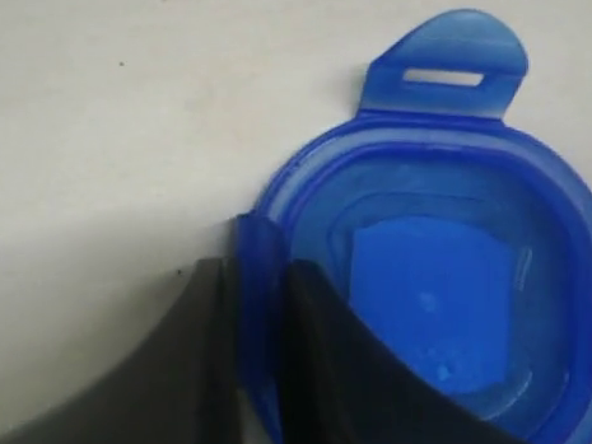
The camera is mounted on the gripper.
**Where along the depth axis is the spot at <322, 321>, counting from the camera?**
0.098 m

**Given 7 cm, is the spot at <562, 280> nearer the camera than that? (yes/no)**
No

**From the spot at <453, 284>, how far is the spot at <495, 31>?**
0.058 m

